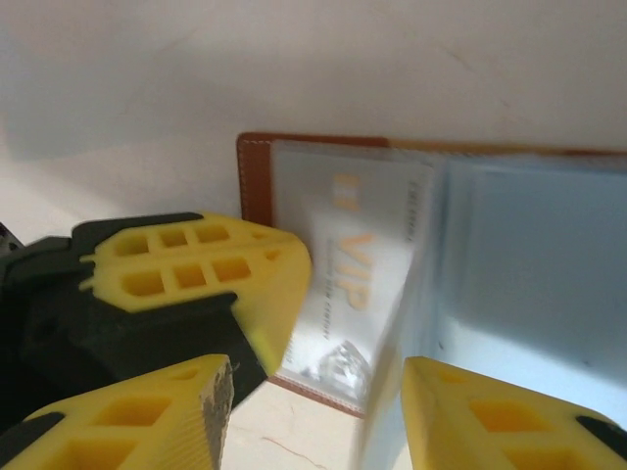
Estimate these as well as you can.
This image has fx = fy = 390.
- est. distance the surface at <409, 116> to the surface at <59, 21>: 182 mm
- the surface at <183, 287> distance from lens: 112 mm
- nearer the camera, the surface at <384, 244> or the surface at <59, 21>: the surface at <384, 244>
- line length the surface at <393, 270> to the surface at <183, 287>: 65 mm
- camera range to the surface at <409, 116>: 107 mm
- measured depth of the surface at <393, 270>: 125 mm
